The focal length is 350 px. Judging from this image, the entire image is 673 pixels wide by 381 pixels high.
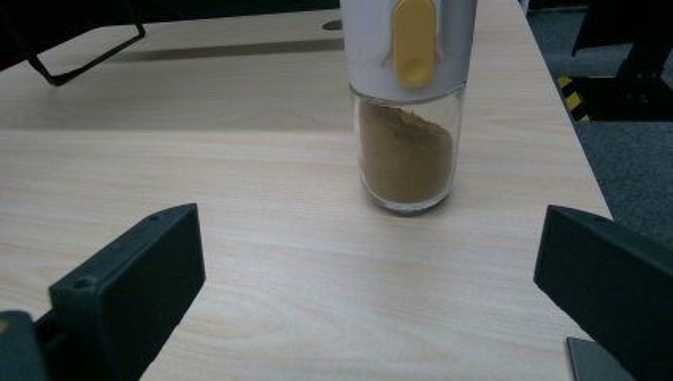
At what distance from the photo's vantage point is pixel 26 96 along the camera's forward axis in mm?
429

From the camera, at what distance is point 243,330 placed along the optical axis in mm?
152

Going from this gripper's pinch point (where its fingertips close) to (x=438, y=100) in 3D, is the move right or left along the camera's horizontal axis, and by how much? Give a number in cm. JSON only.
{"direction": "right", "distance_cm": 3.3}

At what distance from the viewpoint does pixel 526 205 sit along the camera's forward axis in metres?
0.18

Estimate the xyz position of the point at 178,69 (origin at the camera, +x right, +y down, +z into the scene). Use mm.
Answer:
(-193, -149, 422)

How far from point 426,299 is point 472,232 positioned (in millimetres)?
46

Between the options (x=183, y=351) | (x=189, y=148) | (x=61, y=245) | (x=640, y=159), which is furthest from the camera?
(x=640, y=159)

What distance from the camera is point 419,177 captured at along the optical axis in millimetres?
168

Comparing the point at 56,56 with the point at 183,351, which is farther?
the point at 56,56

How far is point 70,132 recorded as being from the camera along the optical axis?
0.33 meters

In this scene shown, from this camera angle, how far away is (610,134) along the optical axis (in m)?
1.11

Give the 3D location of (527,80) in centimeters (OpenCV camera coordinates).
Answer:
(15.8, -9.1, 28.3)

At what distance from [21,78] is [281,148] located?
18.86 inches

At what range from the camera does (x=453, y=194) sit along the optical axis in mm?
197

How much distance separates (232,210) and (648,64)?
1536 mm

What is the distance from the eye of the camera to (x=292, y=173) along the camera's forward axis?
0.23 m

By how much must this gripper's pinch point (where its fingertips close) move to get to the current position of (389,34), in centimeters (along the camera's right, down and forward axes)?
(0.9, -5.9, 0.4)

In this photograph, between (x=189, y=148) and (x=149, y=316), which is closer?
(x=149, y=316)

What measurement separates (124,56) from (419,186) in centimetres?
51.5

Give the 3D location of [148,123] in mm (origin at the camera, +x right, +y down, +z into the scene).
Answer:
(-175, -63, 320)

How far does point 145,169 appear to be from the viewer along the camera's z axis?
0.26 meters

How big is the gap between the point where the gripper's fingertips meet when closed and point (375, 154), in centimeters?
6.1

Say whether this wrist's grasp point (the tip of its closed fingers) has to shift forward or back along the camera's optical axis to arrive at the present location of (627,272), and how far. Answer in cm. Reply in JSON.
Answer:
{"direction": "back", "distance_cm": 4.8}

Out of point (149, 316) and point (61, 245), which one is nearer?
point (149, 316)

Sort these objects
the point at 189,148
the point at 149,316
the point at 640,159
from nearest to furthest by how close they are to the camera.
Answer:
1. the point at 149,316
2. the point at 189,148
3. the point at 640,159

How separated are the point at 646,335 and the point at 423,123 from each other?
0.10m

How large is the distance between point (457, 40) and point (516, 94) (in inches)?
6.92
